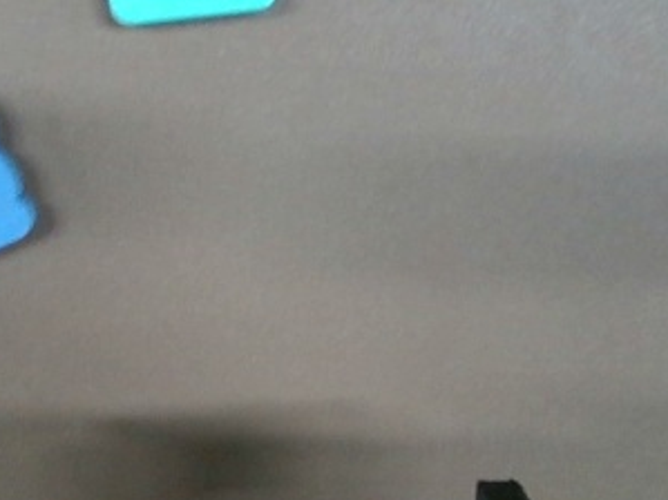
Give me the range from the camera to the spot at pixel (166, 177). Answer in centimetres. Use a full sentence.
The depth of the spot at pixel (166, 177) is 18.5 centimetres.
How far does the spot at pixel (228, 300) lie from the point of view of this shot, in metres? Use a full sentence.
The z-distance from the camera to the spot at pixel (228, 300) is 0.194 metres.
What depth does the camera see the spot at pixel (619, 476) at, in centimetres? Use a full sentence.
The spot at pixel (619, 476) has a depth from the camera of 22.1 centimetres.
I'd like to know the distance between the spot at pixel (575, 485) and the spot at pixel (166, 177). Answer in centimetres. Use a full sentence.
The Euclidean distance from the spot at pixel (575, 485) to the spot at pixel (166, 177) measures 12.4 centimetres.
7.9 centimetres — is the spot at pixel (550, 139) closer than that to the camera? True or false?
false
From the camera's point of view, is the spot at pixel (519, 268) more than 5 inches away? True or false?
true
